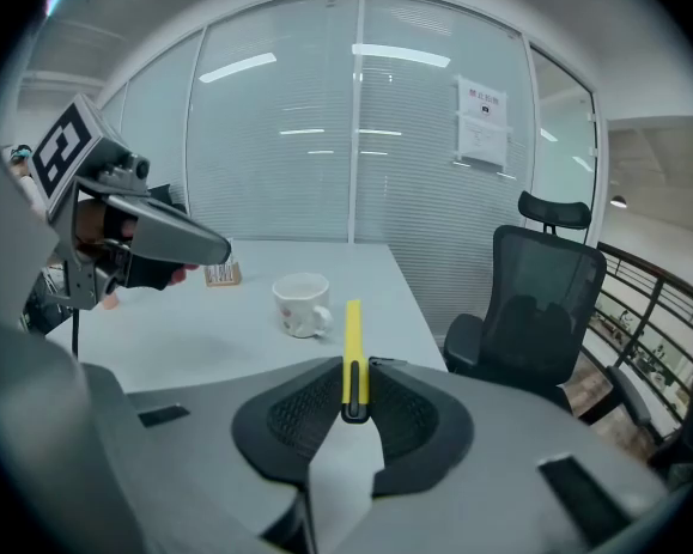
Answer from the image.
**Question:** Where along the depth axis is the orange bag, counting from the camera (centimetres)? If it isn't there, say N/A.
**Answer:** N/A

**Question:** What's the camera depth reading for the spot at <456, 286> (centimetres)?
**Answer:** 105.8 cm

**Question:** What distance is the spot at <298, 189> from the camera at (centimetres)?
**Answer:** 88.5 cm

